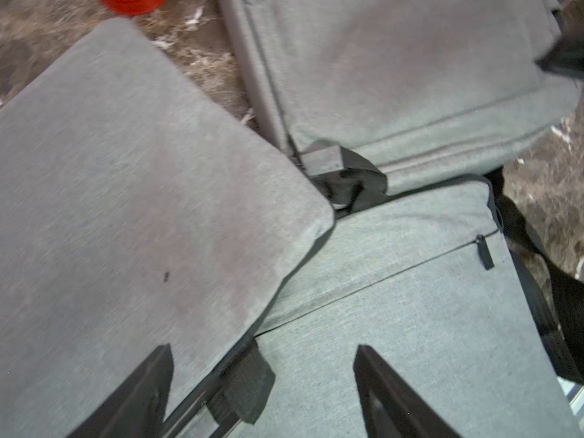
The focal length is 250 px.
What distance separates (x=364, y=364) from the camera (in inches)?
3.58

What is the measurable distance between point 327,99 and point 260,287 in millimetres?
163

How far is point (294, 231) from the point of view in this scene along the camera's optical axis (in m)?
0.18

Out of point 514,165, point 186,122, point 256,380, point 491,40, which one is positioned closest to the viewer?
point 256,380

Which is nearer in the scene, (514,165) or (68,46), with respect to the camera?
(68,46)

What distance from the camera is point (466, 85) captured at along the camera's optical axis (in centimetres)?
24.7

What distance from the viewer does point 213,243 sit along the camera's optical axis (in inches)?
6.91

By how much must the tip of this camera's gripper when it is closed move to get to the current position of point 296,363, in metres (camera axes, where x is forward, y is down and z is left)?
(0.123, 0.068, -0.014)

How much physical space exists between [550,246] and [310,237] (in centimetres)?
32.2

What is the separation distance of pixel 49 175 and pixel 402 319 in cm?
33.3

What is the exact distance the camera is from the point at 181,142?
7.44 inches

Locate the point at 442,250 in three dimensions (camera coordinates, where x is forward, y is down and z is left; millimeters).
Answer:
(253, 28, -141)

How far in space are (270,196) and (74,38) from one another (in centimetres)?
28.4

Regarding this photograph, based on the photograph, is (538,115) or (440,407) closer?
(440,407)

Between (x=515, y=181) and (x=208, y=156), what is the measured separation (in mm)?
355

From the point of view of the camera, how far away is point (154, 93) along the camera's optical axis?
0.655 ft

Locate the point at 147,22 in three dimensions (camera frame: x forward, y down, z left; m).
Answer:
(0.256, -0.206, 0.162)

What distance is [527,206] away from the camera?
323 mm

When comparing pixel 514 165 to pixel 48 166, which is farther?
pixel 514 165

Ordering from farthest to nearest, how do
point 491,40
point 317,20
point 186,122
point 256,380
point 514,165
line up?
point 514,165, point 491,40, point 317,20, point 186,122, point 256,380

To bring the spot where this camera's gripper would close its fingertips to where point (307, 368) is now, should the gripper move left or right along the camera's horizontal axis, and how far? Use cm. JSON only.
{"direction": "right", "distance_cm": 2.4}

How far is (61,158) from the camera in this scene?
187mm

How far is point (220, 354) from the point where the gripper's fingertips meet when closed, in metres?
0.09

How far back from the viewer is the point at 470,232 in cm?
26.1

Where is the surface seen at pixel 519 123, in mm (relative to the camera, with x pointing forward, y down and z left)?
(260, -85, -213)

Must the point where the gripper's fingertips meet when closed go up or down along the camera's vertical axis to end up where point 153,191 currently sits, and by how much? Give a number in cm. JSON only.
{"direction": "up", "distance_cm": 7.1}

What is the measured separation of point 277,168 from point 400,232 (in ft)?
0.44
